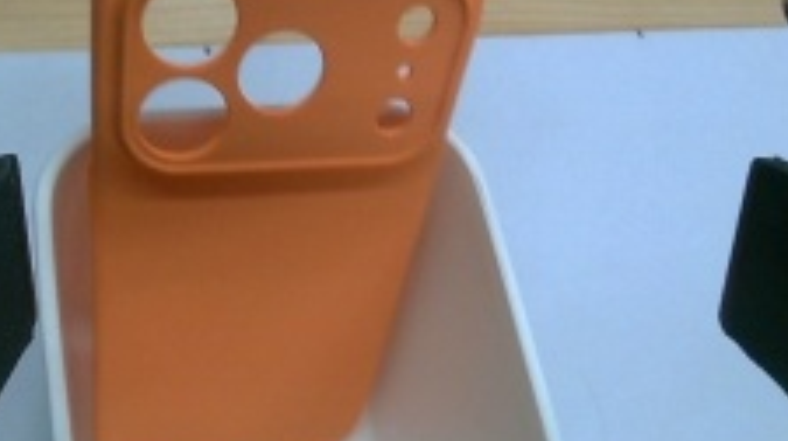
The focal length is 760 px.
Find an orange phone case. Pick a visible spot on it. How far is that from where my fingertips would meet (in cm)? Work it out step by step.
Where the fingertips would meet: at (365, 192), depth: about 11.2 cm
Orange phone case: at (257, 204), depth: about 16.3 cm
Ahead = object depth - fingertip depth = 16.3 - 11.2 = 5.1 cm
Right of the fingertips: about -1.8 cm
Down from the fingertips: about 0.4 cm
Total distance = sqrt(ahead^2 + right^2 + down^2) = sqrt(5.1^2 + (-1.8)^2 + 0.4^2) = 5.4 cm
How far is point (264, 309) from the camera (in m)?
0.183
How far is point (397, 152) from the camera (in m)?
0.163
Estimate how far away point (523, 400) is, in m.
0.160
